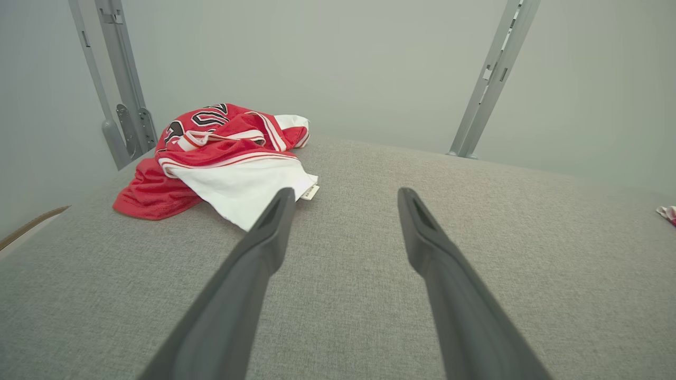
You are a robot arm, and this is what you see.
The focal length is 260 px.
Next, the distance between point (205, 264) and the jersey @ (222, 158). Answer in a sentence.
It's about 12.2 cm.
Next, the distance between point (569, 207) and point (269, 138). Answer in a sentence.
It's about 44.5 cm.
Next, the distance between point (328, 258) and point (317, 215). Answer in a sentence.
It's about 5.7 cm.
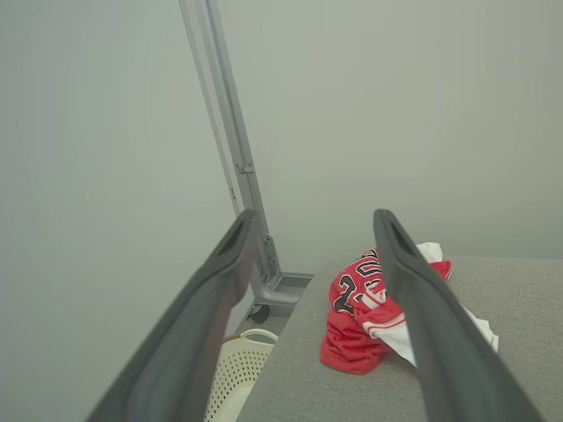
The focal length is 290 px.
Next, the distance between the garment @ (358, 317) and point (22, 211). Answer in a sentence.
It's about 46.3 cm.
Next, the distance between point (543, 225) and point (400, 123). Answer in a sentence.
It's about 46.1 cm.
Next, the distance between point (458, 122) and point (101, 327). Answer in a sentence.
It's about 85.7 cm.
